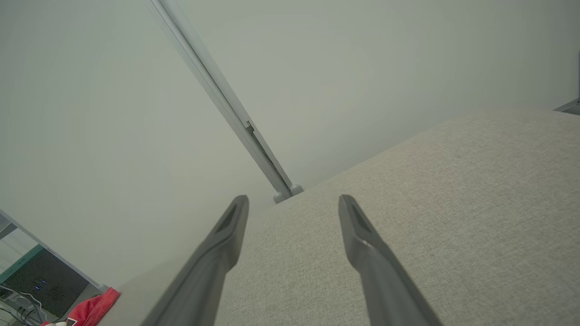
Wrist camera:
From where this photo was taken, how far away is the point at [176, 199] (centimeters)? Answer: Roughly 81 cm.
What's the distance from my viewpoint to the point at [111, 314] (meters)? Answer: Roughly 0.44 m.
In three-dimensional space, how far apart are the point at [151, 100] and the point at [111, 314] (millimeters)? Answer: Roughly 561 mm.
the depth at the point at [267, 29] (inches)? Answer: Roughly 23 in.
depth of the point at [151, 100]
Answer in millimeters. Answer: Roughly 661 mm.
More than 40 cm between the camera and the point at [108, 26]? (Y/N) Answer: Y.
